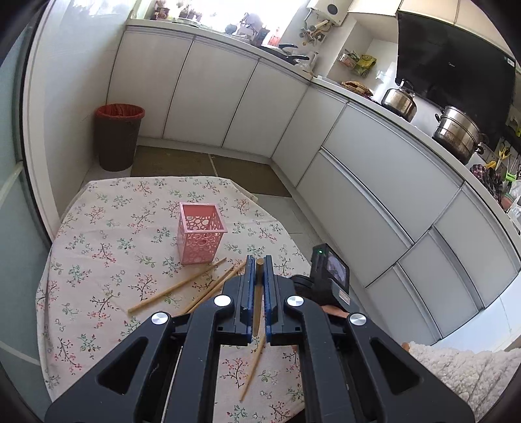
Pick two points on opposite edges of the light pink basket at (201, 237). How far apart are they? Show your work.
True size: about 11.8 cm
Edge pixels: (200, 263), (203, 204)
Size in the image = sqrt((203 - 200)^2 + (263 - 204)^2) = 59 px
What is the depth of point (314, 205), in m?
1.13
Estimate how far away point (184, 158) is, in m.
1.16
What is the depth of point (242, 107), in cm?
112.8
